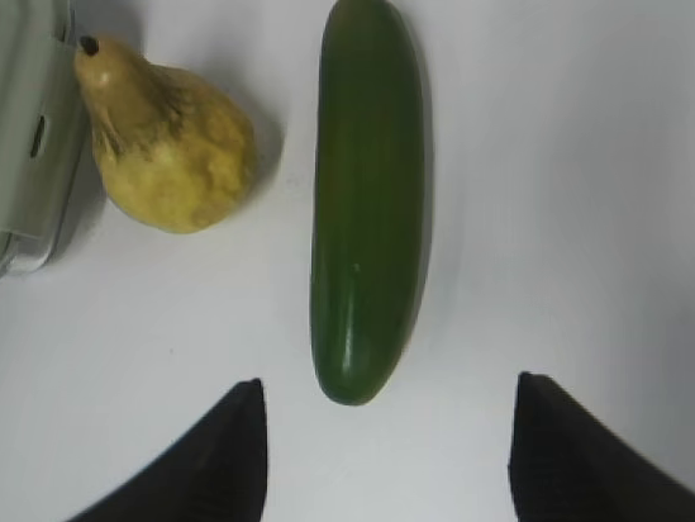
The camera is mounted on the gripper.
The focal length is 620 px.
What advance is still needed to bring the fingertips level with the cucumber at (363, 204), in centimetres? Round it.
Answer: Roughly 14 centimetres ahead of the tips.
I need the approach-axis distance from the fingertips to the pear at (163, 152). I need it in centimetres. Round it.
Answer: 15 centimetres in the pointing direction.
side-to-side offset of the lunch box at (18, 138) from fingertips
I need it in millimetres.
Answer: Roughly 149 millimetres left for the lunch box at (18, 138).
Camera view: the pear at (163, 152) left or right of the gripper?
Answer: From what I can see, left.
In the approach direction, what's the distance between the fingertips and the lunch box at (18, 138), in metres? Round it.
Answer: 0.16 metres.
